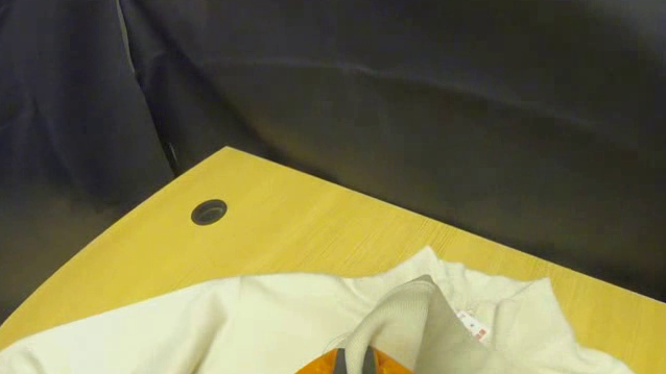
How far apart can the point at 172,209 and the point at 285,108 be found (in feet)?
0.810

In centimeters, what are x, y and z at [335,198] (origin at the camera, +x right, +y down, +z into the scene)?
(0.4, 1.8, 46.5)

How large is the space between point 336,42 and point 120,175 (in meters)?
0.677

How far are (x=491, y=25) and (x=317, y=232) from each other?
32.4 cm

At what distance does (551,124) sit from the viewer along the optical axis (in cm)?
24.8

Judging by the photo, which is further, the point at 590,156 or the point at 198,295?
the point at 198,295

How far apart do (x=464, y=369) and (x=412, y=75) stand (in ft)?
1.034

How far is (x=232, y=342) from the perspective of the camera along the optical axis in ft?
0.906

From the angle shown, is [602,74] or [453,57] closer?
[602,74]

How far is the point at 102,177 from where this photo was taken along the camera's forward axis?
70.2 cm

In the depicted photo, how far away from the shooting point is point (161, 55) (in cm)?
59.8

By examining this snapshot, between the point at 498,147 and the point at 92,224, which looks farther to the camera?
the point at 92,224

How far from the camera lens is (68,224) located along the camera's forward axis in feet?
2.301

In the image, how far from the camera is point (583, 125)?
0.227 meters

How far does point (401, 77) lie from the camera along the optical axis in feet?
1.065

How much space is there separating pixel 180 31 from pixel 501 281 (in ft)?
2.197

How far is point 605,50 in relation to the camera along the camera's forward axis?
0.175 meters

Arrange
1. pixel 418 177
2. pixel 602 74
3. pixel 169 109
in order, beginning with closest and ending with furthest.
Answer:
1. pixel 602 74
2. pixel 418 177
3. pixel 169 109

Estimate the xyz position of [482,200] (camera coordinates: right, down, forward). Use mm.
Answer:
(167, 15, 347)

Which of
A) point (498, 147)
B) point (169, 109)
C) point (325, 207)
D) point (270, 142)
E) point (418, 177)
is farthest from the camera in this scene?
point (169, 109)

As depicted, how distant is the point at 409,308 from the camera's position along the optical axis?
0.153 meters

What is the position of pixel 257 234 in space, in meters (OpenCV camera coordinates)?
(-0.098, 0.069, 0.417)

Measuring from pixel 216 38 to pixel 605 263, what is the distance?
2.094 ft
